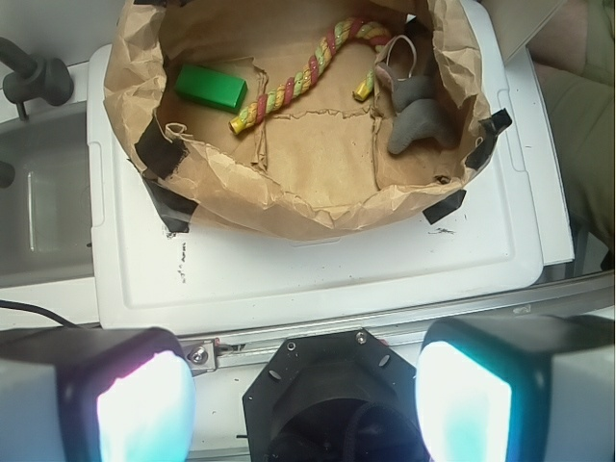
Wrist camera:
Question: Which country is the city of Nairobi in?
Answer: Kenya

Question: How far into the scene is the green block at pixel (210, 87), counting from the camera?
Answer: 28.4 cm.

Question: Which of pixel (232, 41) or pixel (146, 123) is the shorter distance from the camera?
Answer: Pixel (146, 123).

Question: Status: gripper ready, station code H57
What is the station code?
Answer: The station code is H57.

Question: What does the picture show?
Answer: A gripper's view looks down at an open brown paper bag on a white surface, with a green block, a colourful twisted rope and a grey soft-looking item inside.

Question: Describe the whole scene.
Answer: An open brown paper bag with black tape on its rim sits on a white plastic surface, holding a green block, a red, yellow and green twisted rope and a grey object with a loop. A grey basin with a dark tap is on the left, and part of a person is visible on the right. Two gripper fingers with glowing, pale blue-white faces show at the bottom.

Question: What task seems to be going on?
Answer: Picking objects from a paper bag

